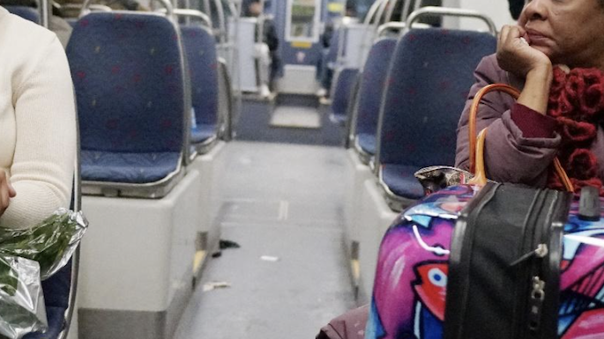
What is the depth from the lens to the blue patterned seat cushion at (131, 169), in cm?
270.1
